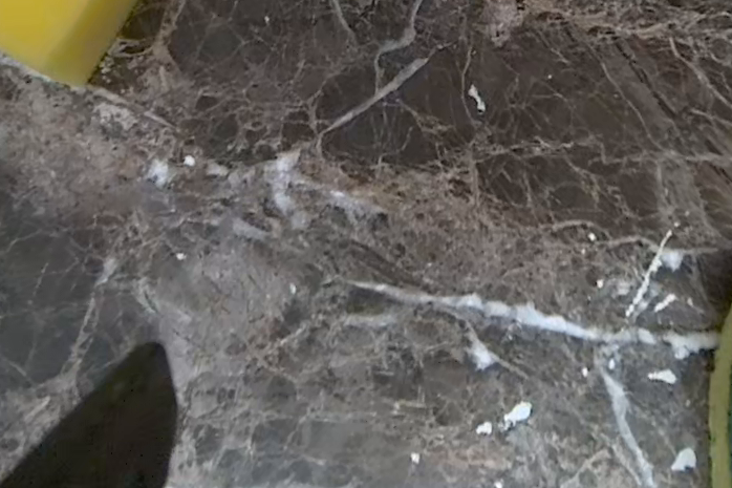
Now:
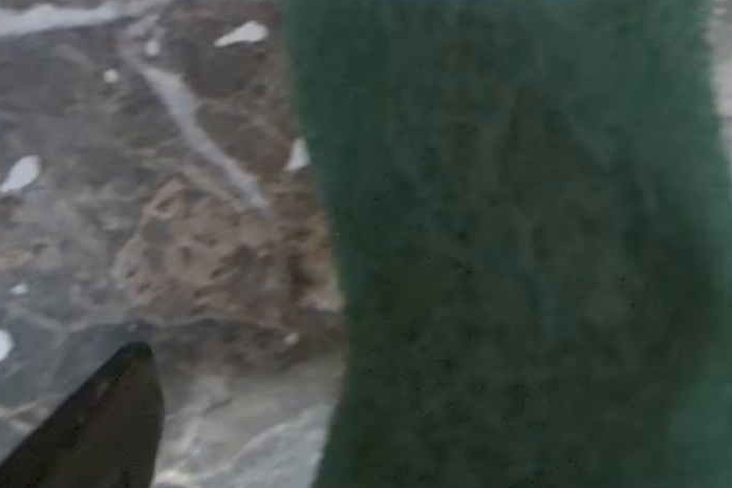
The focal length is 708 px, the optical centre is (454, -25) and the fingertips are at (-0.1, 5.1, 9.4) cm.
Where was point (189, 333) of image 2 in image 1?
out of view
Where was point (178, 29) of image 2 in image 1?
[628, 359]
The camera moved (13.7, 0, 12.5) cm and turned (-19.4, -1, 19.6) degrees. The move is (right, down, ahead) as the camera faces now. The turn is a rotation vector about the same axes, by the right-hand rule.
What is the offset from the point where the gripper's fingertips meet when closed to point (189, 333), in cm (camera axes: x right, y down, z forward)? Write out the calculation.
Same point in image 1: out of view, so can't triangulate
Estimated depth ≈ 13.3 cm
Right of the camera ≈ -5.0 cm
Down from the camera ≈ 6.3 cm
Offset = (right, down, depth) − fingertips = (-5.0, 6.3, 13.3) − (-0.1, 5.1, 9.4) = (-4.9, 1.2, 3.9) cm
Between the fingers? no
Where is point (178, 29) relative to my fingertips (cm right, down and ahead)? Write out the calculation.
Same point in image 1: (628, 359)
Lens distortion: small
Corrected for the turn = (628, 359) rotated by (19.4, 1, -19.6) degrees = (693, 21)
Shift in x = 693 − 178 = 515 px
Pixels from centre = 693 − 454 = 239 px
Depth = (focal length × move right − pixels from centre × move ahead) ÷ shift = (708 × 13.7 − 239 × 12.5) ÷ 515 = (9699.6 − 2987.5) ÷ 515 = 6712.1 ÷ 515 = 13.0 cm
Right of the camera = (x − centre x) × depth ÷ focal length = (178 − 454) × 13.0 ÷ 708 = -5.1 cm
Down from the camera = (y − centre y) × depth ÷ focal length = (29 − (-25)) × 13.0 ÷ 708 = 1.0 cm
Offset = (right, down, depth) − fingertips = (-5.1, 1.0, 13.0) − (-0.1, 5.1, 9.4) = (-5.0, -4.1, 3.6) cm
Between the fingers? no
